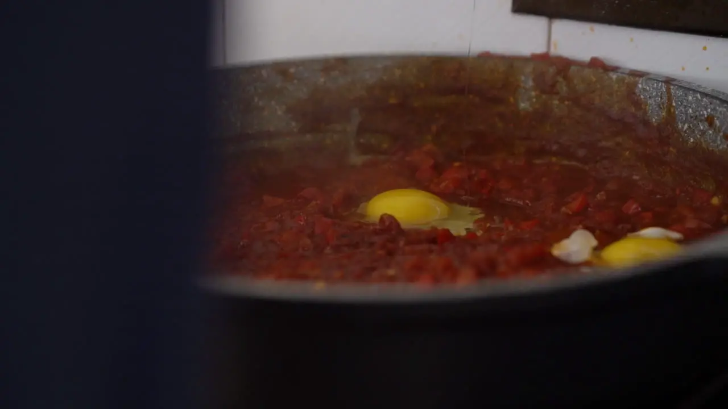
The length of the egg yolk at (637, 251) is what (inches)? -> 1.5
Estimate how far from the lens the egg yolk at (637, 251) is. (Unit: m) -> 0.551
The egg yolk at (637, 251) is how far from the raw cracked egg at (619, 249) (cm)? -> 1.0
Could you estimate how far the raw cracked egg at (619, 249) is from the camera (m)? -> 0.558
